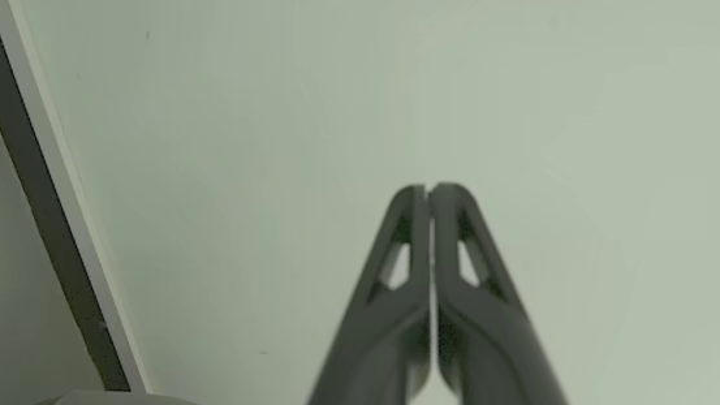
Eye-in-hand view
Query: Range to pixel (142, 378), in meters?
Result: The camera is separated from pixel (142, 378) by 0.97 m.
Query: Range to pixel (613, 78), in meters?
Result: The camera is separated from pixel (613, 78) by 0.63 m.
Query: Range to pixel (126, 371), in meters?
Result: The camera is separated from pixel (126, 371) by 0.96 m.
